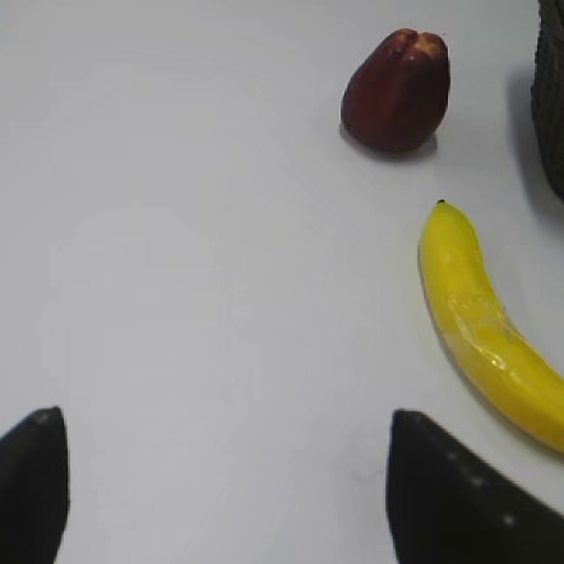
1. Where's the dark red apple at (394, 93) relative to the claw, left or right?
Right
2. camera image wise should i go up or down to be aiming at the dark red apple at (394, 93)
Up
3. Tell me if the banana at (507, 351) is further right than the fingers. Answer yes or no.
Yes
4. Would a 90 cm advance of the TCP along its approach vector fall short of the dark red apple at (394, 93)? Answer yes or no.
No
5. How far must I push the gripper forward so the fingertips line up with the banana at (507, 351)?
Approximately 23.2 cm
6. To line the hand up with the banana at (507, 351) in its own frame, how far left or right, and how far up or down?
16.6 cm right; 9.1 cm down
